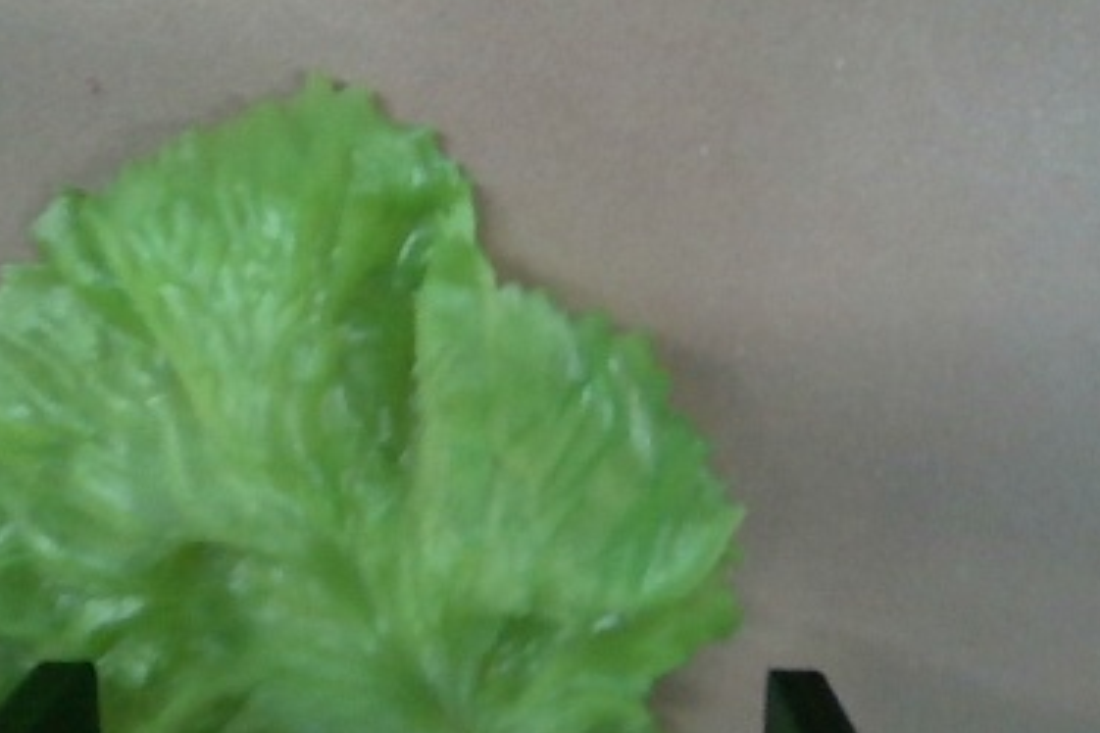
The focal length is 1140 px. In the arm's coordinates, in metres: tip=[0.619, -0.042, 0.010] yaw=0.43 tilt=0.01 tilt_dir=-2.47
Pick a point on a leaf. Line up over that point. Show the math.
Leaf: pixel (339, 575)
Going straight down, the gripper lands at: (441, 694)
Gap right in the picture: about -0.014 m
Gap up in the picture: about 0.017 m
Picture right, in the arm's axes = (cos(yaw), sin(yaw)) = (cos(0.43), sin(0.43)) = (0.909, 0.417)
Picture up, in the arm's axes = (-sin(yaw), cos(yaw)) = (-0.417, 0.909)
Move = gap right * picture right + gap up * picture up = -0.014 * (0.909, 0.417) + 0.017 * (-0.417, 0.909) = (-0.020, 0.010) m
New position = tip + move = (0.619, -0.042) + (-0.020, 0.010) = (0.599, -0.032) m
Length of the move = sqrt((-0.020)^2 + 0.010^2) = 0.022 m
Already lined up (within 0.02 m)? 0.022 >= 0.02, so no
